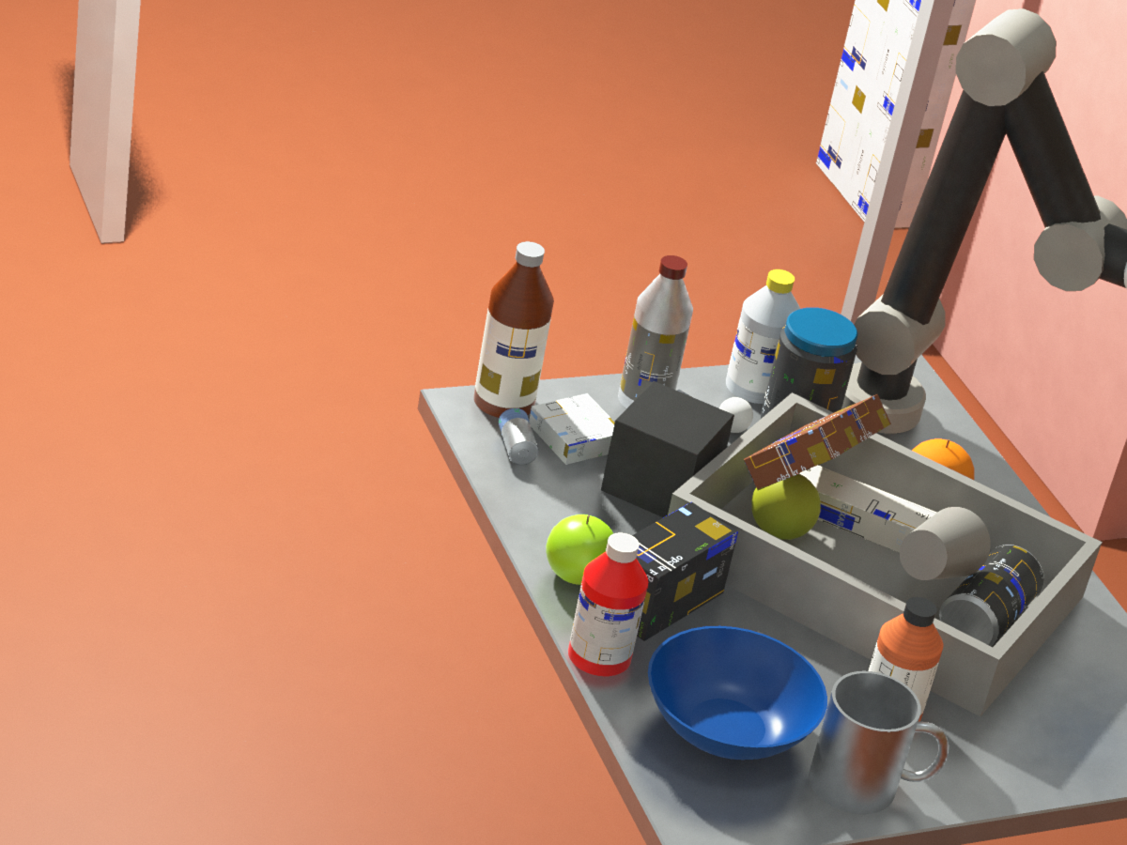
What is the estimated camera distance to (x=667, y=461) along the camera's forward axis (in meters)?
2.76

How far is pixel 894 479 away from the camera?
2.86 metres

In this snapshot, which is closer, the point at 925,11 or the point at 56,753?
the point at 56,753

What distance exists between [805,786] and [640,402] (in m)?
0.51

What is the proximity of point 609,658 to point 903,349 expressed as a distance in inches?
23.23

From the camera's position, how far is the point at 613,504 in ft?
9.20

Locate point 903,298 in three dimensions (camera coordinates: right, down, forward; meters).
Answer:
(0.379, -0.139, 2.914)

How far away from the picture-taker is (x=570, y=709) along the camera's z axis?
358.1cm

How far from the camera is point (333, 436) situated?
4.01 meters

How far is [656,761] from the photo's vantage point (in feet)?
8.13

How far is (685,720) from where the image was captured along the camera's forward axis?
8.288 ft

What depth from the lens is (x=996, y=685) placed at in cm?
261.3

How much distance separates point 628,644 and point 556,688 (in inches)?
42.01

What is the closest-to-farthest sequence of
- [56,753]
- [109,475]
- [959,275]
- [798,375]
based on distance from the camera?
[798,375]
[56,753]
[109,475]
[959,275]

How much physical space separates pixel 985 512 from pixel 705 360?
157.5 centimetres

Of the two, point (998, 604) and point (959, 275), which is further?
point (959, 275)

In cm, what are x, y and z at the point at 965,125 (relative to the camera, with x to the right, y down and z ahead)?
(42.8, -31.6, 278.1)
